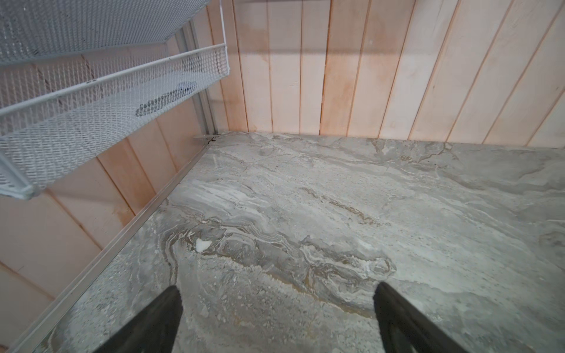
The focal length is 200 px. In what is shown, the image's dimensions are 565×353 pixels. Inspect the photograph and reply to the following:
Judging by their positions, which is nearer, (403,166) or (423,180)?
(423,180)

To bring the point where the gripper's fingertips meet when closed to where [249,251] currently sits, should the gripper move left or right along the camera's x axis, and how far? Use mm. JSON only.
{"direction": "left", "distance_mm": 33}

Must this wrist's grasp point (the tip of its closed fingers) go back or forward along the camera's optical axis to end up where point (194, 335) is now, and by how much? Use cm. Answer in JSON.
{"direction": "forward", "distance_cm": 8.9}

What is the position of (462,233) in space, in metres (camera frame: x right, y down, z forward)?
(0.234, 0.060, 0.248)

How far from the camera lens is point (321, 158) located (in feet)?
1.271

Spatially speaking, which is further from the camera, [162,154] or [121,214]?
[162,154]

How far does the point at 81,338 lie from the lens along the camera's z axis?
0.608ft

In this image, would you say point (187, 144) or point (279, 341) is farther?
point (187, 144)

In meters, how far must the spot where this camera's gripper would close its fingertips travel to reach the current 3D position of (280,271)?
0.136

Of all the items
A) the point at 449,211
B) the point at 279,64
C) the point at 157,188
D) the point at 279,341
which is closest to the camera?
the point at 279,341

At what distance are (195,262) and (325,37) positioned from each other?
17.11 inches

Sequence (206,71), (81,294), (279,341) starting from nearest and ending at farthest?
(279,341) < (81,294) < (206,71)

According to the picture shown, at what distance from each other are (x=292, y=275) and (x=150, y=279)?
161 mm

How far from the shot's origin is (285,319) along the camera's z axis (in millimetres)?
188

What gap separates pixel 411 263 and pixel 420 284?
22 mm

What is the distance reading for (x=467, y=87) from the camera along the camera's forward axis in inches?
15.05

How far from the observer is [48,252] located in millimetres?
247

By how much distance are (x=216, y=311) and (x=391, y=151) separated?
393 millimetres

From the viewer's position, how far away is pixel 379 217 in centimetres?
27.3

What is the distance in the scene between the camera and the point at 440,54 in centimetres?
36.6

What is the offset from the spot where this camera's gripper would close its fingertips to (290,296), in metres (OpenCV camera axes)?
(0.015, 0.059, 0.109)

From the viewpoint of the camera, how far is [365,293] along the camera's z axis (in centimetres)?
20.2

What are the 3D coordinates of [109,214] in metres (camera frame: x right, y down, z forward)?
(-0.269, 0.049, 0.318)

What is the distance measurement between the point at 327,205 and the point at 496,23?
405 mm

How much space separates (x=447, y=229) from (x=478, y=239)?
30 millimetres

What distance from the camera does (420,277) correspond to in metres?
0.210

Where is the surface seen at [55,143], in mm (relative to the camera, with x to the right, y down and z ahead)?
(-154, -26, 138)
